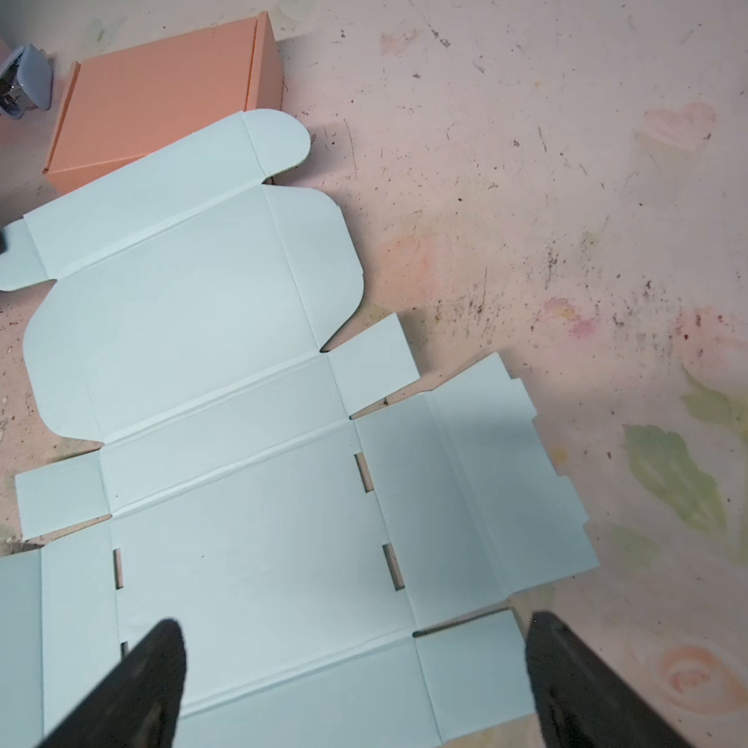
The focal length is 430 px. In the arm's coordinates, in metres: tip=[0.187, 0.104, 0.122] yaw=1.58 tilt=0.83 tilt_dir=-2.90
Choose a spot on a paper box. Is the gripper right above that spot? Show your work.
Paper box: at (203, 265)
Where the gripper would land: (405, 592)
Error right in the image: about -0.113 m
Error up in the image: about 0.173 m
Image right, in the arm's axes = (cos(yaw), sin(yaw)) = (cos(1.58), sin(1.58)) = (-0.009, 1.000)
Image up, in the arm's axes = (-sin(yaw), cos(yaw)) = (-1.000, -0.009)
Move = error right * image right + error up * image up = -0.113 * (-0.009, 1.000) + 0.173 * (-1.000, -0.009) = (-0.172, -0.115) m
New position = tip + move = (0.187, 0.104) + (-0.172, -0.115) = (0.015, -0.011) m
Length of the move = sqrt((-0.172)^2 + (-0.115)^2) = 0.207 m
Lined up (within 0.02 m)? 0.207 >= 0.02, so no
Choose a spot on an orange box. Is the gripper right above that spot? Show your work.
Orange box: at (145, 95)
Where the gripper would land: (405, 592)
Error right in the image: about -0.156 m
Error up in the image: about 0.290 m
Image right, in the arm's axes = (cos(yaw), sin(yaw)) = (cos(1.58), sin(1.58)) = (-0.009, 1.000)
Image up, in the arm's axes = (-sin(yaw), cos(yaw)) = (-1.000, -0.009)
Move = error right * image right + error up * image up = -0.156 * (-0.009, 1.000) + 0.290 * (-1.000, -0.009) = (-0.289, -0.159) m
New position = tip + move = (0.187, 0.104) + (-0.289, -0.159) = (-0.102, -0.055) m
Length of the move = sqrt((-0.289)^2 + (-0.159)^2) = 0.330 m
Lined up (within 0.02 m)? 0.330 >= 0.02, so no
